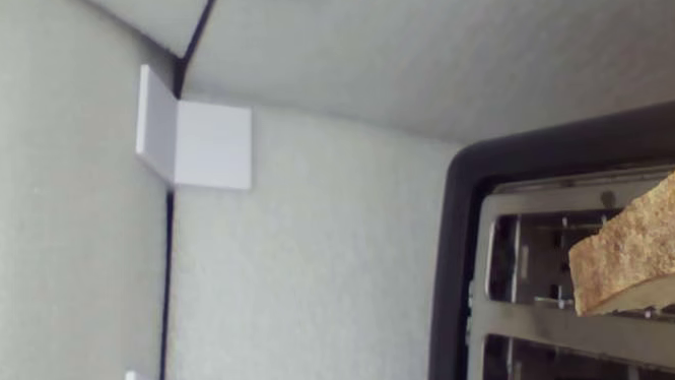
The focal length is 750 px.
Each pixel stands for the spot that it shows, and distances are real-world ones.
(1) Measure the straight-line distance from the spot at [171, 102] to the spot at [519, 77].
Solution: 280 millimetres
(2) What depth would a depth sensor at the camera report for the spot at [169, 119]?
Solution: 577 millimetres
(3) Find the depth of the spot at [623, 134].
Solution: 391 millimetres
(4) Please report the distance between the lens and the spot at [260, 88].
Solution: 618 millimetres
(5) depth from camera for the spot at [171, 102]
Solution: 586 millimetres
(6) Length of the straight line joining the spot at [623, 134] and the spot at [364, 153]?
Solution: 288 millimetres
(7) Give me the depth of the spot at [519, 77].
Solution: 610 millimetres
